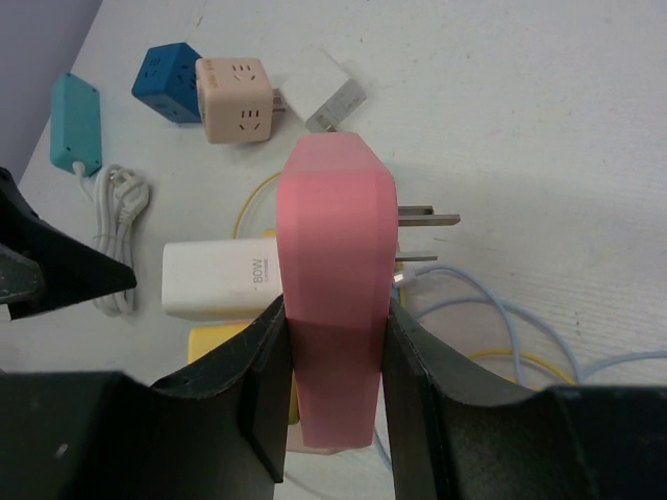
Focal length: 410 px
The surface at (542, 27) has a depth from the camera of 286 mm.
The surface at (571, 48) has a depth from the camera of 271 mm.
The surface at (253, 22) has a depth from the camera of 459 mm.
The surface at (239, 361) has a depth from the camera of 85 mm.
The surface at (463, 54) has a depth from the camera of 311 mm.
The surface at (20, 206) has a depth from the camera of 251 mm.
